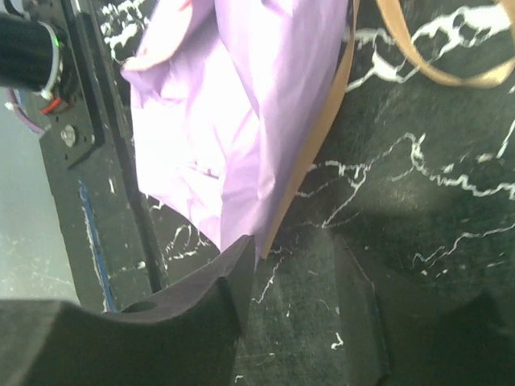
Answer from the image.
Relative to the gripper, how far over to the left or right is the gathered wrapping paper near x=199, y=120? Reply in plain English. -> For the gathered wrapping paper: 0.054 metres left.
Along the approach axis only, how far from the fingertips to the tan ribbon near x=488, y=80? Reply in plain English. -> Approx. 0.045 metres.
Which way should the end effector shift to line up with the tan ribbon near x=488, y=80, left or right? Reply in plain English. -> Right, as far as I can tell.
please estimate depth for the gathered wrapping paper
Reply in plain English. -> Its depth is about 0.199 metres.
